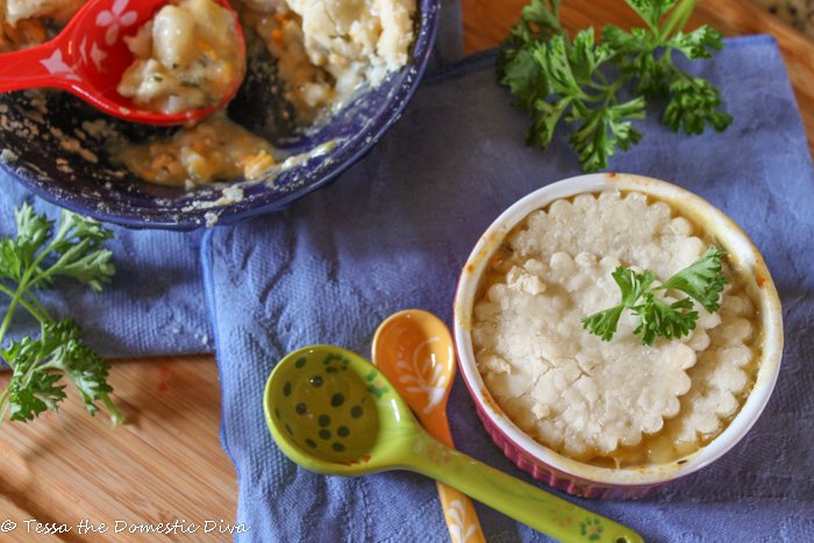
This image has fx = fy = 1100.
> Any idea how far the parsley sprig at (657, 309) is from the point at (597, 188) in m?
My estimate is 0.050 metres.
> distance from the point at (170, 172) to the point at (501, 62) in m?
approx 0.127 metres
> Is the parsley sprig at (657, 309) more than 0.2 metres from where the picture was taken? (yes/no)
yes
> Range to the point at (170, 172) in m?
Estimated at 0.393 metres.
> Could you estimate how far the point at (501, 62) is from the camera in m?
Maybe 0.405 metres.
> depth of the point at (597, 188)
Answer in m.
That's 0.364 metres.
